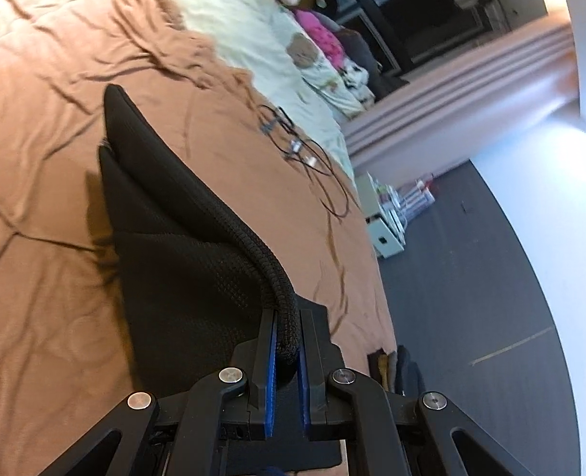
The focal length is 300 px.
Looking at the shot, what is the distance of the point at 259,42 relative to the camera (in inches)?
33.70

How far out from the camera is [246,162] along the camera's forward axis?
59.5 cm

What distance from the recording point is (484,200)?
5.422ft

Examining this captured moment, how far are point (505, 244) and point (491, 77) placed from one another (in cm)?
100.0

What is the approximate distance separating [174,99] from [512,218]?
1892 mm

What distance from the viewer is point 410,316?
1.691 meters

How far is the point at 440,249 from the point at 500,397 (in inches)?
39.52

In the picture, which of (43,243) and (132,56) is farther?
(132,56)

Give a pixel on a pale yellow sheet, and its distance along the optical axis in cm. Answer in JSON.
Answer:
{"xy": [244, 18], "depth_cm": 78.7}

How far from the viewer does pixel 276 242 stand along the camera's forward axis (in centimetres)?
57.5

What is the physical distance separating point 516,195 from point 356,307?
155.8cm

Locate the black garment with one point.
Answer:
(172, 234)

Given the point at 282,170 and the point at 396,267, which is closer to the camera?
the point at 282,170

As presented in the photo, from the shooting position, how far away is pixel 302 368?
0.285ft

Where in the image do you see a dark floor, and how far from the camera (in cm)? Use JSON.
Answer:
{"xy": [465, 273], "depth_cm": 157.5}

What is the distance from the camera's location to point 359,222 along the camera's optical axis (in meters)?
0.968

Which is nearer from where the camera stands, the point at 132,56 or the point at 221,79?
the point at 132,56

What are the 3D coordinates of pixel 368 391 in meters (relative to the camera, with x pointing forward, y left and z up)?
(0.070, -0.021, -0.041)

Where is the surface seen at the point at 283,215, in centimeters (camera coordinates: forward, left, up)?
(63.5, 2.0, 4.8)

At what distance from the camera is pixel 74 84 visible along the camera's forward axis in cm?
30.4
